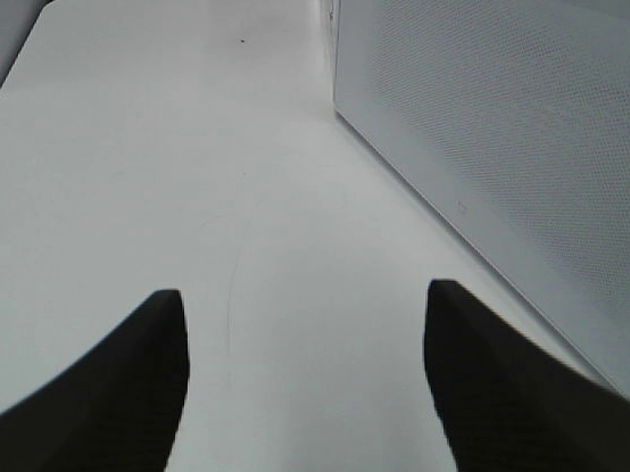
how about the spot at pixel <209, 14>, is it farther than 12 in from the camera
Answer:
Yes
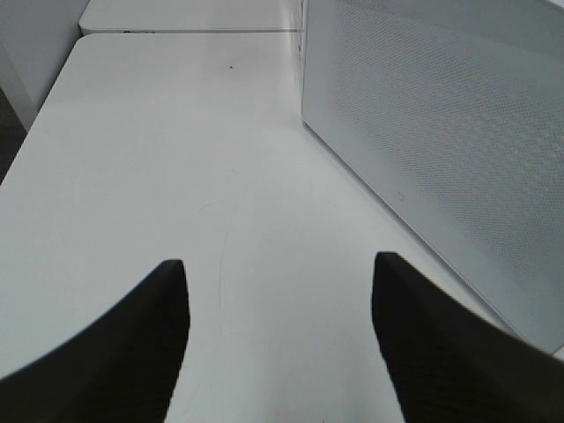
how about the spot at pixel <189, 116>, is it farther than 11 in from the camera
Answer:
Yes
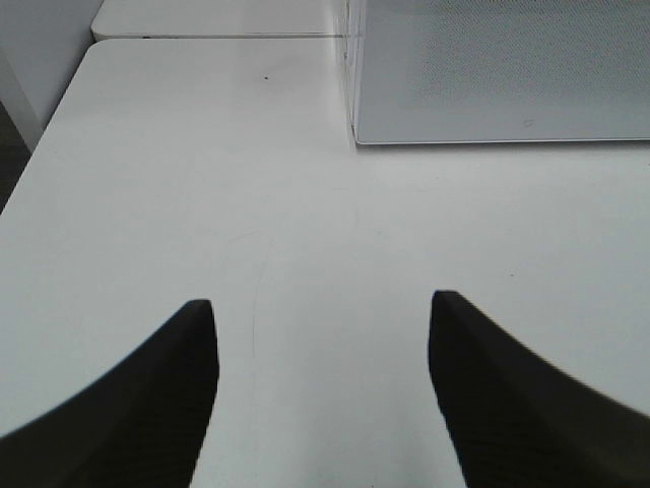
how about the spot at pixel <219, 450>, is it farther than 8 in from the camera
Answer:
Yes
